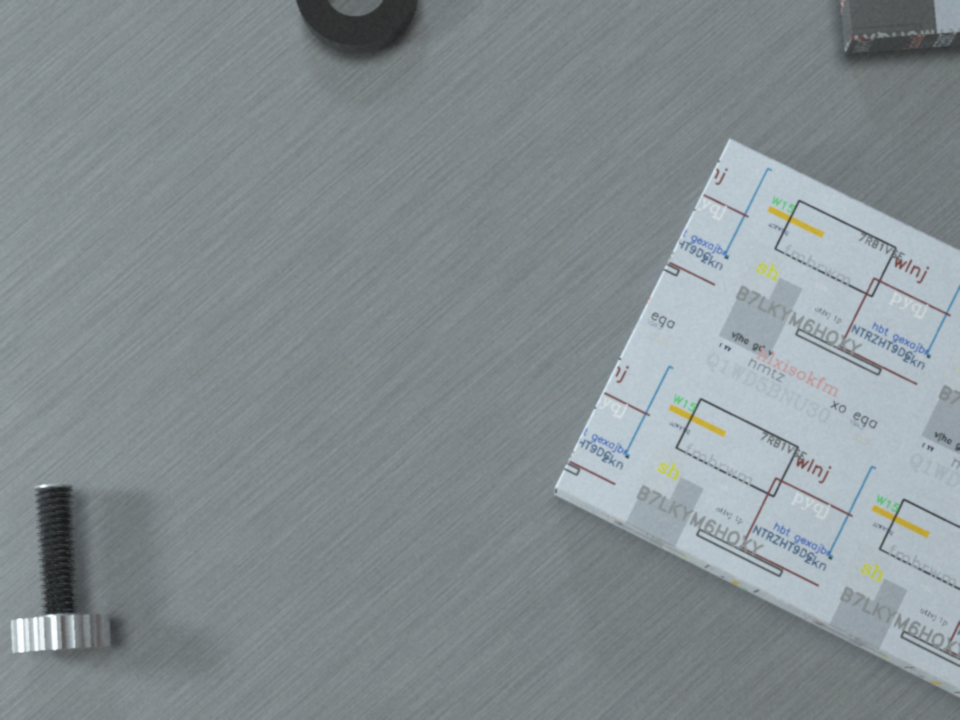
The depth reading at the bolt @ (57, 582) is 1.33m.
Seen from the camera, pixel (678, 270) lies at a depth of 1.32m.
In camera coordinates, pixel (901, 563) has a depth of 1.31m.
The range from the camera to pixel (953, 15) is 1.36m.
